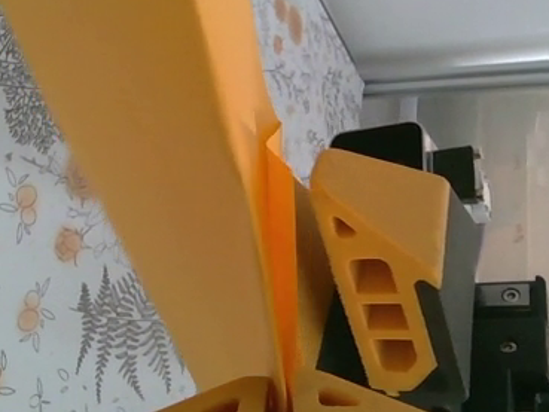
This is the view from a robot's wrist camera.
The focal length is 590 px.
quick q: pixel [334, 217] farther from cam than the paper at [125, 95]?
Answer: yep
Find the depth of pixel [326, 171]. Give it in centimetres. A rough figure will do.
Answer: 14
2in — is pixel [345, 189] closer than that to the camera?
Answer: nope
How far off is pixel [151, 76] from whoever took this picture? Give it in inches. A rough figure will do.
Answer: 4
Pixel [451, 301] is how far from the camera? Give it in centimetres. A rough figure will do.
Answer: 14
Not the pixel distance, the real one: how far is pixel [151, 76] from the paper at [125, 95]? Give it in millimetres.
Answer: 6
